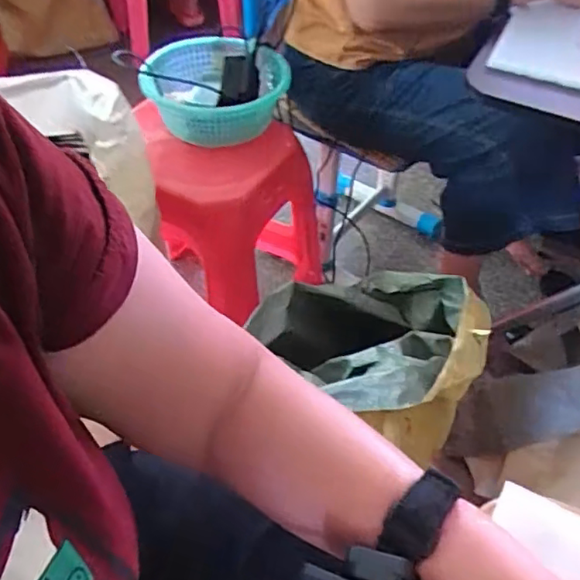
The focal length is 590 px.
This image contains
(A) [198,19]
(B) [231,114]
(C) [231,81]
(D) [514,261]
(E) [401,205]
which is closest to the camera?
(B) [231,114]

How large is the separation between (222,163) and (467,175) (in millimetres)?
422

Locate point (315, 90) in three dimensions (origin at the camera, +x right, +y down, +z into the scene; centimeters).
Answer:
(4.7, -36.5, 108.0)

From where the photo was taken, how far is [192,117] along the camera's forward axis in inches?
37.04

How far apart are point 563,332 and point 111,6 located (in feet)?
7.02

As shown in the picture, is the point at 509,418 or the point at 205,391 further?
the point at 509,418

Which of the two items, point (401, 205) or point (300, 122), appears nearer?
point (300, 122)

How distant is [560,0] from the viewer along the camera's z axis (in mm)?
876

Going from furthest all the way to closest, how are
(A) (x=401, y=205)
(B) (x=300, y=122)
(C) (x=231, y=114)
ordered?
(A) (x=401, y=205), (B) (x=300, y=122), (C) (x=231, y=114)

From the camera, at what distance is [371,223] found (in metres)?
1.59

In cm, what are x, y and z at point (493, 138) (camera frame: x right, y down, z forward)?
(30.9, -23.1, 89.6)

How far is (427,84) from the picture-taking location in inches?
36.88

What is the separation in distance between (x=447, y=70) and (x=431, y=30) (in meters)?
0.07

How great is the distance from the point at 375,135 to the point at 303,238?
28.3cm

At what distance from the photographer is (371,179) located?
1.82 metres

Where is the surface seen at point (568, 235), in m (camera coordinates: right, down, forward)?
(0.662, -0.129, 1.406)

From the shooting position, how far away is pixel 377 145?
1.08m

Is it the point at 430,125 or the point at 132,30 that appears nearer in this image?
the point at 430,125

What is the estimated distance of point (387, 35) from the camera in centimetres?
93.4

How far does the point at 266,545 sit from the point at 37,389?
259 mm

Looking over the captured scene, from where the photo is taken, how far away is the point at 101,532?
253 millimetres

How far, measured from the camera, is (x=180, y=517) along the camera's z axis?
0.43m

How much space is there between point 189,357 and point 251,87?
31.24 inches
